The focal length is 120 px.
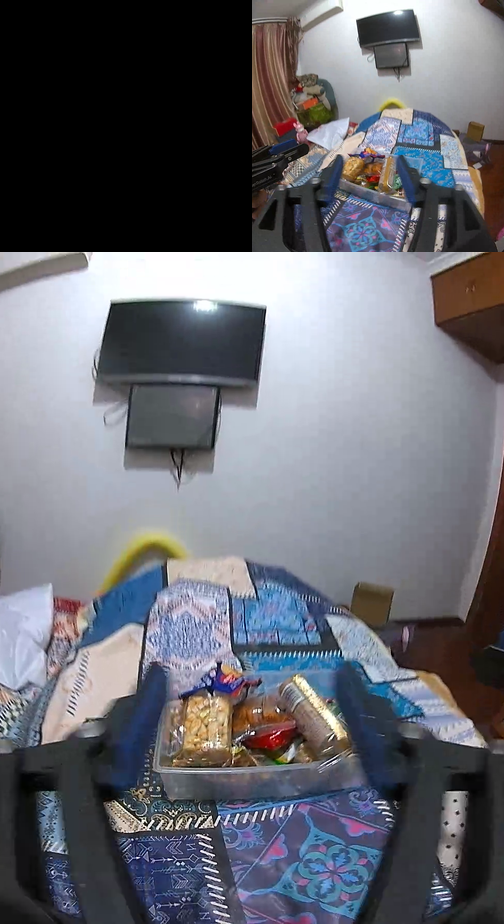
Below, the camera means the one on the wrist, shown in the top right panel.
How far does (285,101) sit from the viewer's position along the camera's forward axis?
4.644 feet

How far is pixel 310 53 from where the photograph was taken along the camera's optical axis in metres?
1.542

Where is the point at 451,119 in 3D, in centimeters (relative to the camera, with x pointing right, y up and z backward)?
(94.1, 9.2, -132.9)

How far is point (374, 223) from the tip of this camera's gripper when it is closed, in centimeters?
23.7

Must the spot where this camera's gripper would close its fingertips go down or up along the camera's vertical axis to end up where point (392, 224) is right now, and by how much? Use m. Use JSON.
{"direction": "down", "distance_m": 0.210}

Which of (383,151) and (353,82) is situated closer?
(383,151)

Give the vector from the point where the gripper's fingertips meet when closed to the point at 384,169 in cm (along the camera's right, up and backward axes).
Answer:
(2.5, -7.5, -17.3)

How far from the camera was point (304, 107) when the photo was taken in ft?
4.485

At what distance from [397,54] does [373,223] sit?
140.6cm

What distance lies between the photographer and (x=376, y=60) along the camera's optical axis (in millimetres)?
1259

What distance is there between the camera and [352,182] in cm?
31.9

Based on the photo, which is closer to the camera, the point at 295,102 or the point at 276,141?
the point at 276,141

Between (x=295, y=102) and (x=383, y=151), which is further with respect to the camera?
(x=295, y=102)

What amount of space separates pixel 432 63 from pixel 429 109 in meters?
0.561

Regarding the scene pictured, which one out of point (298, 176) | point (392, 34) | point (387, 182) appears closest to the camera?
point (387, 182)

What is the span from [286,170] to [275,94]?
4.413ft

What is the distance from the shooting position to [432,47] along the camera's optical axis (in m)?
1.032

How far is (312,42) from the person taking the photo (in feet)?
4.701

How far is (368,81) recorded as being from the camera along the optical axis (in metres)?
1.492

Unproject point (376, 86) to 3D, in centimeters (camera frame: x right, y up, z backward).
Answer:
(-1.4, 51.3, -149.0)

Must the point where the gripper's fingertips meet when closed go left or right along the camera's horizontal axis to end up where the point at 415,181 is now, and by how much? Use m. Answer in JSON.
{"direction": "right", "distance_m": 0.037}

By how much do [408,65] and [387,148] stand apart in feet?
3.464

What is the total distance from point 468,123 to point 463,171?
1.257 meters

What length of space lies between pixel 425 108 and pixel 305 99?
162.3cm

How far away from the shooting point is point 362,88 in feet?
5.141

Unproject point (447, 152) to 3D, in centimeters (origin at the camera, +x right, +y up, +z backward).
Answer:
(33.9, -12.2, -49.9)

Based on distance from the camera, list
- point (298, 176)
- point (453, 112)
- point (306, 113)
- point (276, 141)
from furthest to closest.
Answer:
1. point (306, 113)
2. point (453, 112)
3. point (276, 141)
4. point (298, 176)
